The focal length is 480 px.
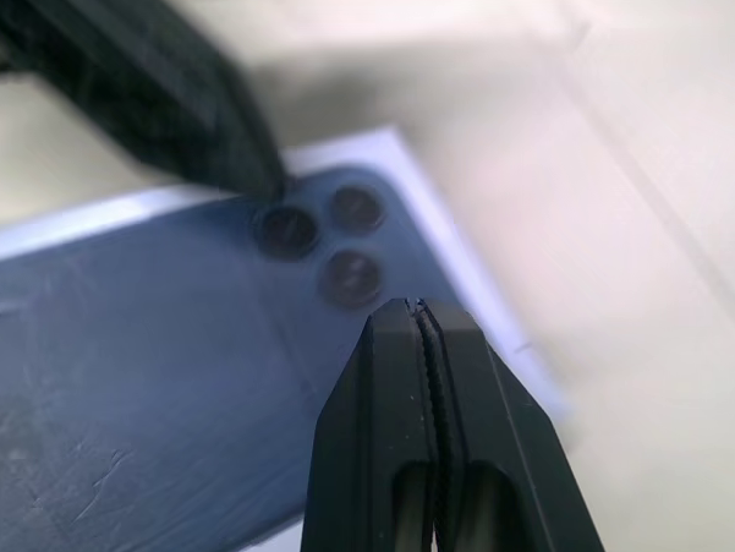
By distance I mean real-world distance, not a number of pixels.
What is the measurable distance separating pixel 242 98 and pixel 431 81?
4.97 inches

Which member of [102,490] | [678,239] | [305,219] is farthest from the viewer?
[678,239]

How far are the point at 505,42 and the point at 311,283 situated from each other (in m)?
0.177

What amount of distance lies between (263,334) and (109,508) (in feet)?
0.147

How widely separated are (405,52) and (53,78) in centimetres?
14.9

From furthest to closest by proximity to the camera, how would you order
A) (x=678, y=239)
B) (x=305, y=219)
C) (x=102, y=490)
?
(x=678, y=239), (x=305, y=219), (x=102, y=490)

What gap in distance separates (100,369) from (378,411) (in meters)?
0.069

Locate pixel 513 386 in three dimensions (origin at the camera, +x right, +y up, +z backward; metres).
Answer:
(0.021, -0.016, -0.069)

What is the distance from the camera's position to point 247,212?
0.125m

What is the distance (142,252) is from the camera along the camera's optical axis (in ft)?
0.377

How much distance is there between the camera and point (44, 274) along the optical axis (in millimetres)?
109

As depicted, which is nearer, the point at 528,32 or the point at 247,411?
the point at 247,411

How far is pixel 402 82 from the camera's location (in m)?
0.202

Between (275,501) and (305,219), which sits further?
(305,219)

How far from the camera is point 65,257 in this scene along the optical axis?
11.1 centimetres

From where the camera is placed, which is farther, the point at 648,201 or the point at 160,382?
the point at 648,201

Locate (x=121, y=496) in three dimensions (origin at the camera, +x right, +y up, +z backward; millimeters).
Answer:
(-47, -42, -90)

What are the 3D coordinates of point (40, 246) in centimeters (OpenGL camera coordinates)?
(-7.6, 0.7, -11.2)

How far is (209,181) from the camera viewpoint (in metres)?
0.113

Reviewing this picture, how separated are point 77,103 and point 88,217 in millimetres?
27

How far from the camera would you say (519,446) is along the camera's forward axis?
6.1 centimetres

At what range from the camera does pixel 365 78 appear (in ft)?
0.652

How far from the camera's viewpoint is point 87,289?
10.9cm
